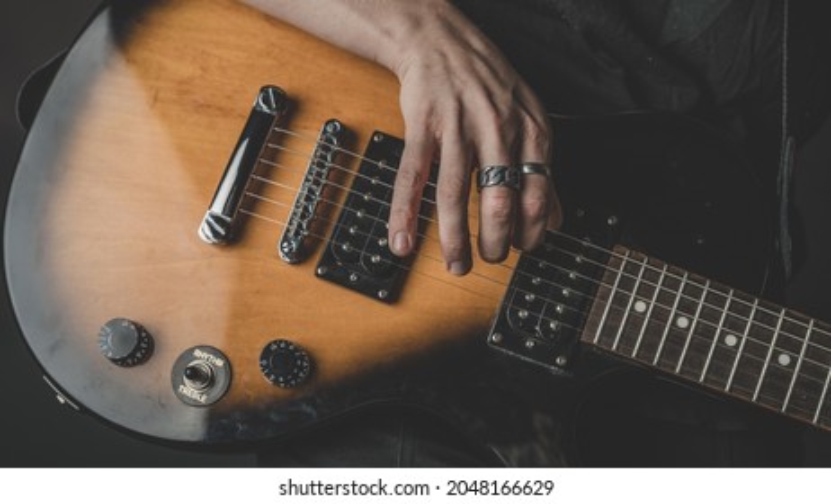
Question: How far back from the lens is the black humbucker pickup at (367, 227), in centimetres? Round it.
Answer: Roughly 72 centimetres

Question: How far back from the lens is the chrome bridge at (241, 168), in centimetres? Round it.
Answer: Roughly 72 centimetres

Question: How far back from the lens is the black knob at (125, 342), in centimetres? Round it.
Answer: Roughly 70 centimetres

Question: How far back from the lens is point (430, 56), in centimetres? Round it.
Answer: Roughly 72 centimetres

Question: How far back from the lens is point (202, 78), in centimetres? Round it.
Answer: Roughly 74 centimetres

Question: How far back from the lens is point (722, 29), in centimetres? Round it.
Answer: Roughly 78 centimetres

